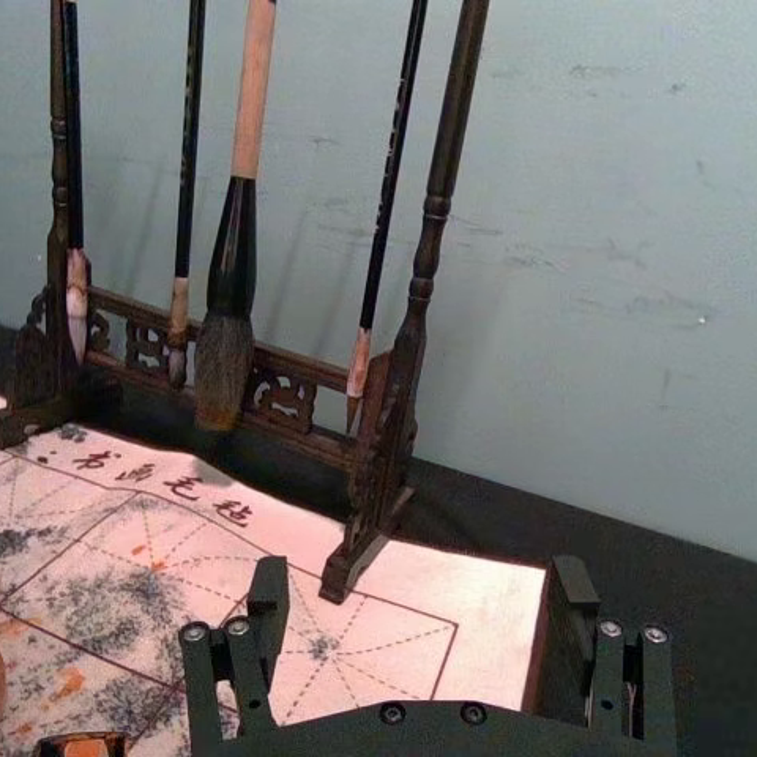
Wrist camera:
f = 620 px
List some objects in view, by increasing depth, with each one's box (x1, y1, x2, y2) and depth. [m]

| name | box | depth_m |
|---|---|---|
| calligraphy brush | [196, 0, 276, 431] | 0.334 |
| calligraphy brush | [63, 0, 88, 364] | 0.383 |

